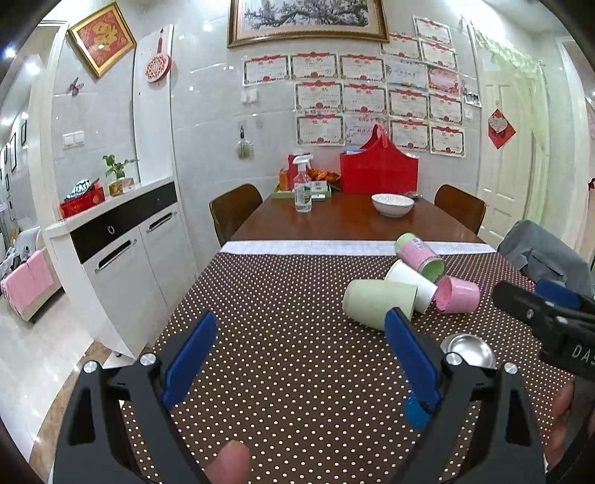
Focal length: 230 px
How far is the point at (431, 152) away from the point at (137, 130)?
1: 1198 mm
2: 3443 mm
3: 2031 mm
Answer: 3: 2031 mm
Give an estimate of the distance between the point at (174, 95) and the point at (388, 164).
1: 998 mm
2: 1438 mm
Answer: 2: 1438 mm
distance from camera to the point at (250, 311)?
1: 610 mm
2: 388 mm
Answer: 2: 388 mm
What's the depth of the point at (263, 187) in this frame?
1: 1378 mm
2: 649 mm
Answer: 1: 1378 mm
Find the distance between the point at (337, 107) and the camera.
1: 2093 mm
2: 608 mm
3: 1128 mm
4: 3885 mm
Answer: 3: 1128 mm
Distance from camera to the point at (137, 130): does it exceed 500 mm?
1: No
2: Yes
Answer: 2: Yes
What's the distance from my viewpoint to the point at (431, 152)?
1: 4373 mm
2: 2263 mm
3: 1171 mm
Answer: 3: 1171 mm
